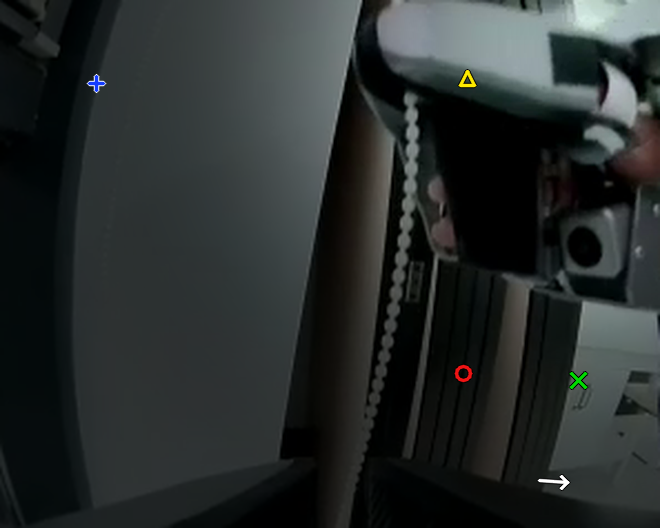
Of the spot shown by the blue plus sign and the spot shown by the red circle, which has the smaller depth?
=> The spot shown by the blue plus sign
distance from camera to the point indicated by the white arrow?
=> 1.190 meters
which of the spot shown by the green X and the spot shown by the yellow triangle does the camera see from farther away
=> The spot shown by the green X
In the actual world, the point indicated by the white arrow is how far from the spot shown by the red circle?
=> 1.395 meters
